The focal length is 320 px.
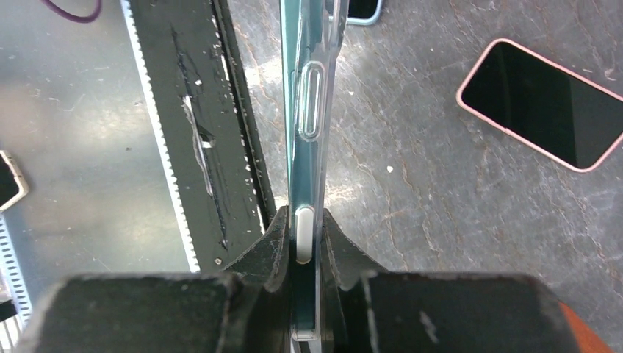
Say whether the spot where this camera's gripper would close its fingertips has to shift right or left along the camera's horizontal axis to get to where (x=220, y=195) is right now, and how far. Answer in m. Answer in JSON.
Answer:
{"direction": "left", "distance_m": 0.120}

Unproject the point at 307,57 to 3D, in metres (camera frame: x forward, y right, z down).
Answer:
(0.083, -0.001, -0.031)

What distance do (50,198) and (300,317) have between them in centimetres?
57.2

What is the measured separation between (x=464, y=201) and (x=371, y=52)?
197mm

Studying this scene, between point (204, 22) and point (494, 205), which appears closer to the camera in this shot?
point (494, 205)

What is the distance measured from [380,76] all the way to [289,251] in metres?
0.301

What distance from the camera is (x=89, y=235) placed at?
494 mm

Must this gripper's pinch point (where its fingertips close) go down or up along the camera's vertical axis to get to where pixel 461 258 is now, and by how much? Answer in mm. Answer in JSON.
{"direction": "down", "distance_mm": 76}

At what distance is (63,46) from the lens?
45.4 centimetres

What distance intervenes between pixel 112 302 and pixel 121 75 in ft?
1.628

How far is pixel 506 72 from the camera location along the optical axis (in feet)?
1.038

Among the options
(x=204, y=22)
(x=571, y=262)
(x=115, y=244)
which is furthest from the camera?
(x=115, y=244)

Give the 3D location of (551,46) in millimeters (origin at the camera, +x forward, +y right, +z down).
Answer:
(313, 241, -130)

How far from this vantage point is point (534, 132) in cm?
31.8

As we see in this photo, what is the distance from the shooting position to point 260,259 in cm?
8.6

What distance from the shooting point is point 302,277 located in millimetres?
103

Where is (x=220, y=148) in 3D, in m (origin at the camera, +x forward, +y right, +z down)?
(0.418, -0.118, -0.038)

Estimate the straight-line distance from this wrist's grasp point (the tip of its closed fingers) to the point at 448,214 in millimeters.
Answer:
266

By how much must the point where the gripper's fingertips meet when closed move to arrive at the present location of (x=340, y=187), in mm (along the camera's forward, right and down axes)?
(237, 39, -5)

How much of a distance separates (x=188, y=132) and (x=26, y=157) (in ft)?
0.989

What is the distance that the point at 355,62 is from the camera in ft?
1.183

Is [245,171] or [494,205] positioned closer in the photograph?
[494,205]

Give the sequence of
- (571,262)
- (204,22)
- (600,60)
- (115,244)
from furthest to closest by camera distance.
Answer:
(115,244) → (204,22) → (571,262) → (600,60)

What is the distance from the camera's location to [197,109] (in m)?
0.417

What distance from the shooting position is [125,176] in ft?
1.508

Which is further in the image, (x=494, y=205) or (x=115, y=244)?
(x=115, y=244)

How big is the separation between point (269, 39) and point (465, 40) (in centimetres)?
21.9
